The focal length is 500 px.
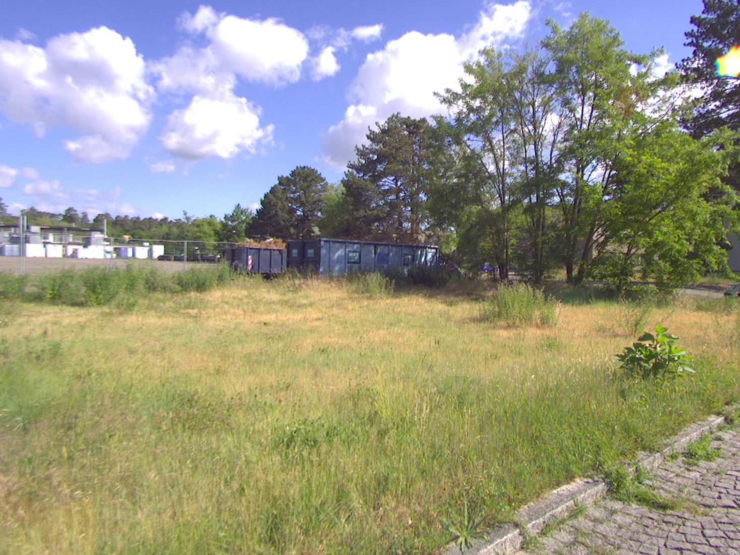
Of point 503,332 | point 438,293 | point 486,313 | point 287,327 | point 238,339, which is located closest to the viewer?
point 238,339

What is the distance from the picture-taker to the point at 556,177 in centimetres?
1646

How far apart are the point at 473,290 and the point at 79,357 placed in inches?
468

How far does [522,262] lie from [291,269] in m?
8.40

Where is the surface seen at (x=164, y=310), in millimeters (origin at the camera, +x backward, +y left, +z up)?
(-12158, 4799, -729)

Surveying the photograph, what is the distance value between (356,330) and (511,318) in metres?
3.60

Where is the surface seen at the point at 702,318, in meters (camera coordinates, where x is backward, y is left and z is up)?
(-12.05, -8.40, -1.01)

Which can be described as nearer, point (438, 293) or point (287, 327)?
point (287, 327)

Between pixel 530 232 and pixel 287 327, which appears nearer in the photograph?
pixel 287 327

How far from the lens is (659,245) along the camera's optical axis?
47.6 ft

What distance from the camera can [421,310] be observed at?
12431mm

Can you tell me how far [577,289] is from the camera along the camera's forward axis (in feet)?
53.0

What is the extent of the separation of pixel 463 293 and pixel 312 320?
6.80 m

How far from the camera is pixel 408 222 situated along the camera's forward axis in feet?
186

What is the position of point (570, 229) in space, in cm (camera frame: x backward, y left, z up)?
(-1733, -718, 167)

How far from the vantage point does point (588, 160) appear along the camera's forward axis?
16.1 m

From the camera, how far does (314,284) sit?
1657 centimetres

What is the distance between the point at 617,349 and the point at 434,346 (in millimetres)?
2962

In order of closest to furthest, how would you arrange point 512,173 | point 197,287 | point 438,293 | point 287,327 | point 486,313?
point 287,327 → point 486,313 → point 197,287 → point 438,293 → point 512,173

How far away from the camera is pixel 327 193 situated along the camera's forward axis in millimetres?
73772

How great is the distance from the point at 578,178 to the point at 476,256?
590 centimetres

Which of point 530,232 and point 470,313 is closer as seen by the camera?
point 470,313

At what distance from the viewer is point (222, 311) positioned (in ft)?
40.1
